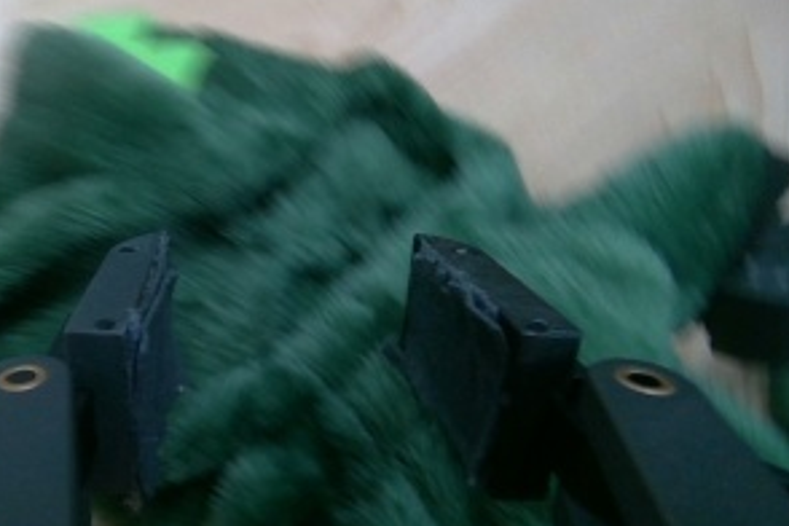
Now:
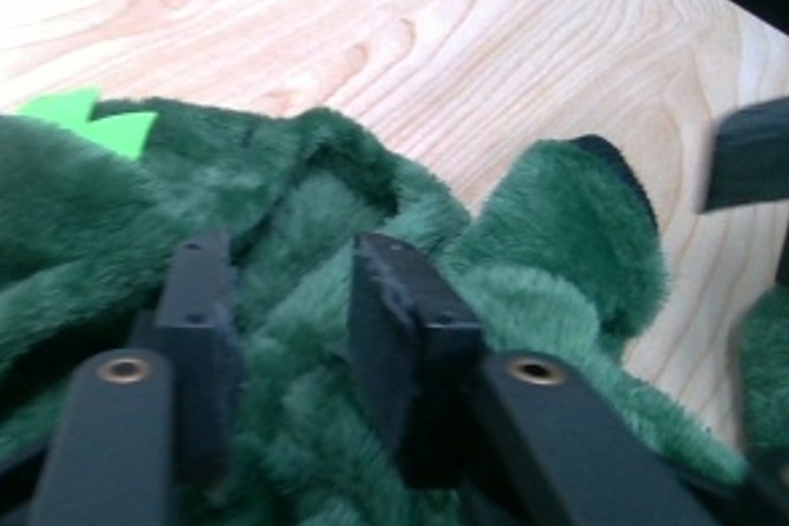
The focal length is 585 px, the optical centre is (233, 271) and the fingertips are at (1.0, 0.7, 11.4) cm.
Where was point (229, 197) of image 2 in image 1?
[269, 135]
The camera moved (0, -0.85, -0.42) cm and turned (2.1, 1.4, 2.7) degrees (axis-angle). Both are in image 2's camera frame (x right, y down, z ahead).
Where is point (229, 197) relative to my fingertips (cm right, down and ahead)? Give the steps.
In image 1: (269, 135)
Lens distortion: small
Corrected for the turn = (269, 135) rotated by (-2.1, -1.4, -2.7) degrees = (249, 156)
Shift in y = 156 − 197 = -41 px
Pixels from centre = 156 − 271 = -115 px
Depth = (focal length × move down − pixels from centre × move ahead) ÷ shift = (585 × (-0.85) − (-115) × (-0.42)) ÷ (-41) = (-497.25 − 48.3) ÷ (-41) = -545.55 ÷ (-41) = 13.3 cm
Right of the camera = (x − centre x) × depth ÷ focal length = (229 − 233) × 13.3 ÷ 585 = -0.1 cm
Down from the camera = (y − centre y) × depth ÷ focal length = (197 − 271) × 13.3 ÷ 585 = -1.7 cm
Offset = (right, down, depth) − fingertips = (-0.1, -1.7, 13.3) − (1.0, 0.7, 11.4) = (-1.1, -2.4, 1.9) cm
Would the fingertips close on that exact spot? no
